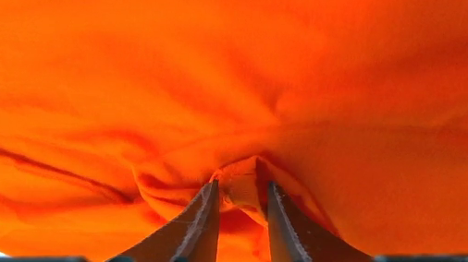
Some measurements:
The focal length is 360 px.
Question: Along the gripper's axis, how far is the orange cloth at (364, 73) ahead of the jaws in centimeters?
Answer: 2.2 centimetres

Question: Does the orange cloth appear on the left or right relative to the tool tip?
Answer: Right

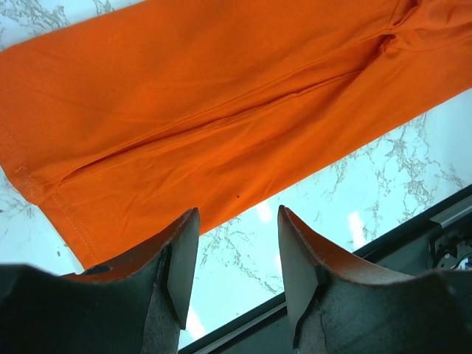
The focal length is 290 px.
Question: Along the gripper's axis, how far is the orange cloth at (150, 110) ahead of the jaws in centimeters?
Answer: 13.5 centimetres

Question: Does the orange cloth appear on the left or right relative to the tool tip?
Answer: Left

